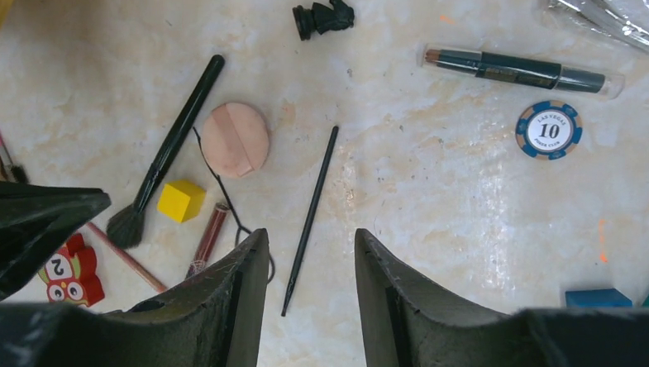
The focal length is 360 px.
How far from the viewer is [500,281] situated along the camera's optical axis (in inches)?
10.43

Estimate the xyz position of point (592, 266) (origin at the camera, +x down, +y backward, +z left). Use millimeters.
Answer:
(58, -250, -188)

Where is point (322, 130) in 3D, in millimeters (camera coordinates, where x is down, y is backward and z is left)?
(-41, -277, 1)

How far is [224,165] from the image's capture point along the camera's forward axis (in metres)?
0.29

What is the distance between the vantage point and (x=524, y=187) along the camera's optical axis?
0.25 m

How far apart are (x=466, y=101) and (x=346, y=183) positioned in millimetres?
105

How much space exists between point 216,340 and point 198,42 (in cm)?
27.6

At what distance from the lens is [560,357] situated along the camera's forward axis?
31mm

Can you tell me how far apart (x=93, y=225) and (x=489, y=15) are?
1.251ft

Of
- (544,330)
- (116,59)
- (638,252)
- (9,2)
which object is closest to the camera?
(544,330)

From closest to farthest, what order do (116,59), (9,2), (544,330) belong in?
(544,330) < (9,2) < (116,59)

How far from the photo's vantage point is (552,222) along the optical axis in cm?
25.2

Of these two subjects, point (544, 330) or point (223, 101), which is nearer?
point (544, 330)

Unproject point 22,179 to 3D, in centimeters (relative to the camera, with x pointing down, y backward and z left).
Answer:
(-0.4, -34.6, 29.9)

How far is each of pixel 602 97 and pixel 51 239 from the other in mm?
365

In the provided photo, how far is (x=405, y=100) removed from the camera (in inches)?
10.29

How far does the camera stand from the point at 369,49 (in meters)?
0.26

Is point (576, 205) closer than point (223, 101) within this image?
Yes

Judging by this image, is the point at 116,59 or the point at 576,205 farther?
the point at 116,59

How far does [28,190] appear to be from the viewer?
201mm

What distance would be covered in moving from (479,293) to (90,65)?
14.93 inches

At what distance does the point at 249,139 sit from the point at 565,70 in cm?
22.1

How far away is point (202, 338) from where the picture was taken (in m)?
0.06
